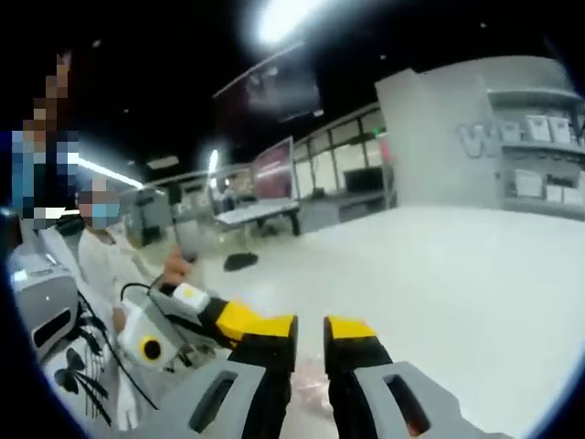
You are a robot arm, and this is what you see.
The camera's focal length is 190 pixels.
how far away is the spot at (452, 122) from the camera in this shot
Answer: about 1.808 m
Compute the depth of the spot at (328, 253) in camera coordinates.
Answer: about 0.540 m
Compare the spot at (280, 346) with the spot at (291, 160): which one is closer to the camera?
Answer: the spot at (280, 346)
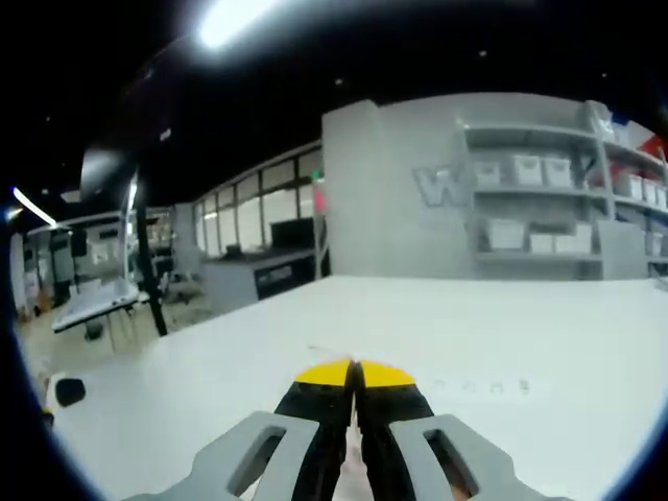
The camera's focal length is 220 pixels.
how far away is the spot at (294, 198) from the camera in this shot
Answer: about 3.702 m
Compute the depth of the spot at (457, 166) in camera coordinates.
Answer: about 2.199 m
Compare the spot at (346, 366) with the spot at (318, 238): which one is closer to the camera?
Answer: the spot at (346, 366)
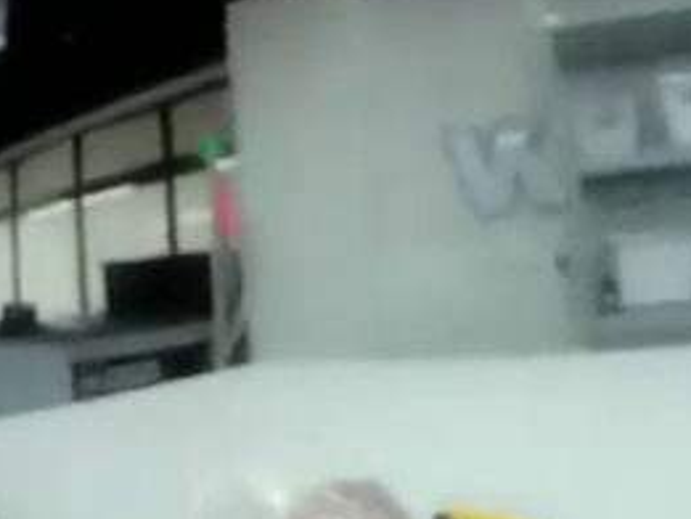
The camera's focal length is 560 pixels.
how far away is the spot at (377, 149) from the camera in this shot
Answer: about 2.969 m
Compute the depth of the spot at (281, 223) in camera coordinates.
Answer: about 3.064 m
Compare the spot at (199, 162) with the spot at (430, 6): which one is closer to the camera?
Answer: the spot at (430, 6)
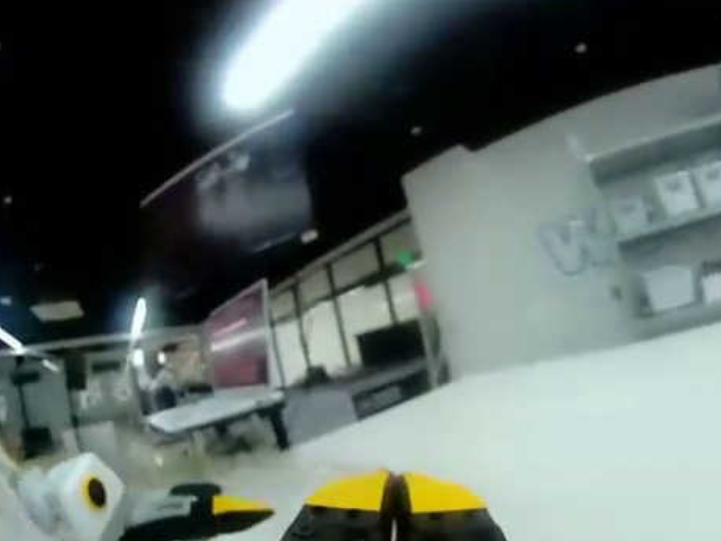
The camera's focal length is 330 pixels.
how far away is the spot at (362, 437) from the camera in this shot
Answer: about 0.670 m
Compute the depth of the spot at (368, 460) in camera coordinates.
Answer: about 0.501 m
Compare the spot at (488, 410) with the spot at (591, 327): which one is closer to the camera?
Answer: the spot at (488, 410)
